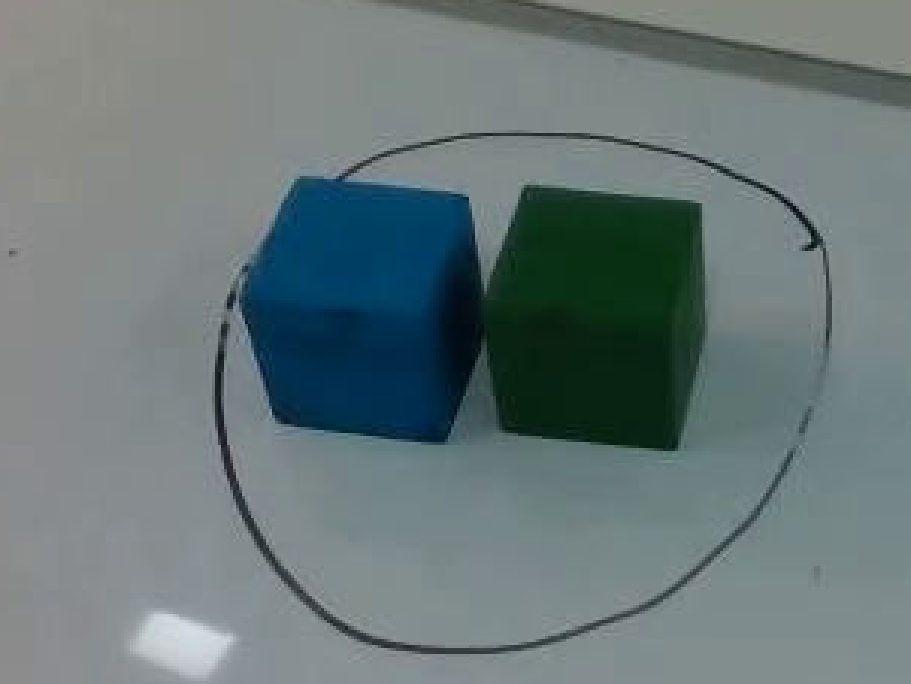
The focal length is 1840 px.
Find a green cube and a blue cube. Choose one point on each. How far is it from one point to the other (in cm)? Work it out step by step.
Green cube: at (597, 270), depth ~ 47.8 cm
Blue cube: at (364, 286), depth ~ 47.9 cm
Offset across the image ~ 6.1 cm
Depth offset = 47.9 - 47.8 = 0.1 cm
Total distance = sqrt(offset across the image**2 + depth offset**2) = sqrt(6.1**2 + 0.1**2) = 6.1 cm
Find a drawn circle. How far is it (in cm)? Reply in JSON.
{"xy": [815, 246], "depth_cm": 56.2}
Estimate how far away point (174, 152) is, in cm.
60.2
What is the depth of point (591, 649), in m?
0.463
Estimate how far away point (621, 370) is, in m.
0.481
